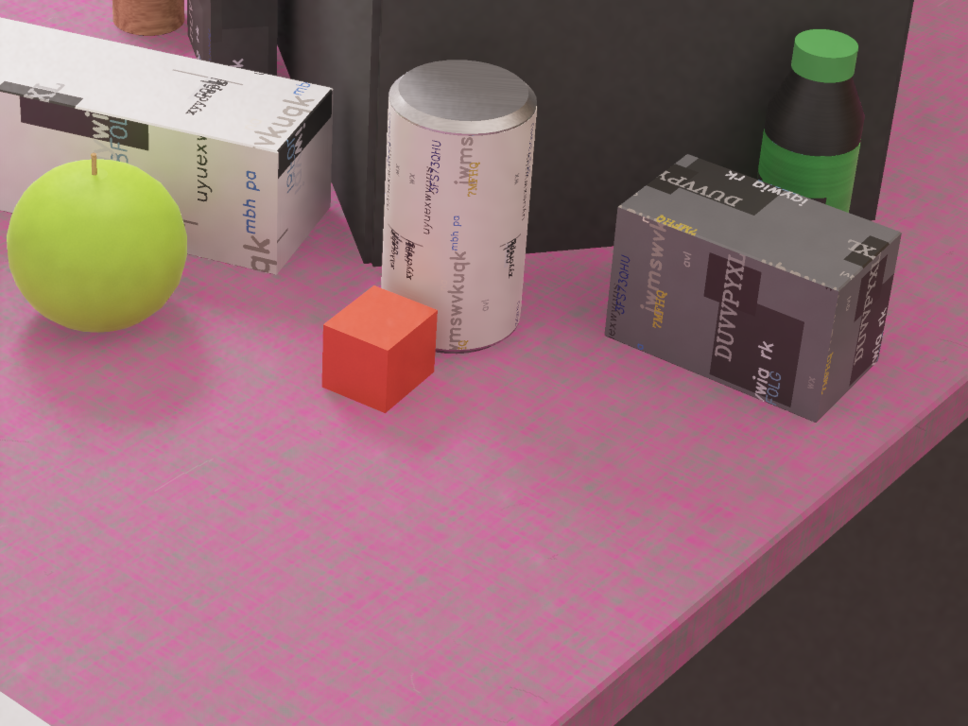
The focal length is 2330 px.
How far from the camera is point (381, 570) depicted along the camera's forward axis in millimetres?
947

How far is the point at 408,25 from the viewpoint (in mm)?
1068

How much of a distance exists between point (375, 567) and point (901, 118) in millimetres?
497

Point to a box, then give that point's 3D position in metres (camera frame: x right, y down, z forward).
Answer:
[751,285], at (0.119, -0.034, 1.036)

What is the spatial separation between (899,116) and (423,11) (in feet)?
1.149

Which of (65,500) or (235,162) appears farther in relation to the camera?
(235,162)

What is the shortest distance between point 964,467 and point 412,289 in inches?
54.38

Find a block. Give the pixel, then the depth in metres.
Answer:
(379, 349), 1.021 metres

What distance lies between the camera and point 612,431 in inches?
40.80

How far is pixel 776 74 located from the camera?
113.4 cm

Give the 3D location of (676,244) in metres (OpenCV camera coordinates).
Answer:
(0.087, -0.053, 1.049)

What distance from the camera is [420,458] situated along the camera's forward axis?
101.1 cm

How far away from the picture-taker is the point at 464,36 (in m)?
1.079

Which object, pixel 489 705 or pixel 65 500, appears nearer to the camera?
pixel 489 705

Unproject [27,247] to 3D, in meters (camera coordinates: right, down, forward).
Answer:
(-0.203, -0.052, 1.037)

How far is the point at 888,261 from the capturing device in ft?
3.453

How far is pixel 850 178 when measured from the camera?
1.127m

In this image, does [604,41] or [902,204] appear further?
[902,204]

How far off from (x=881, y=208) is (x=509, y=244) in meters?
0.254
